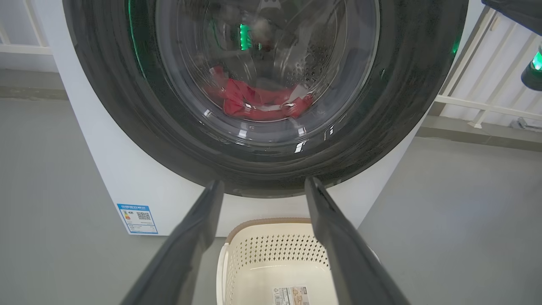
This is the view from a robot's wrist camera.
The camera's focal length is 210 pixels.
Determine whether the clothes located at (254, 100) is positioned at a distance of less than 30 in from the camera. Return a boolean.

true

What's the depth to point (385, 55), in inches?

The depth is 10.3 in.

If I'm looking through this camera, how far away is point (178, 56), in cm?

About 28.7 cm.

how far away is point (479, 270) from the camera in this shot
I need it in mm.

It's roughly 519 mm from the lens.

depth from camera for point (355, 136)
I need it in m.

About 0.314 m.

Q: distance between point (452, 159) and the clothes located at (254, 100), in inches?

About 43.6 in.

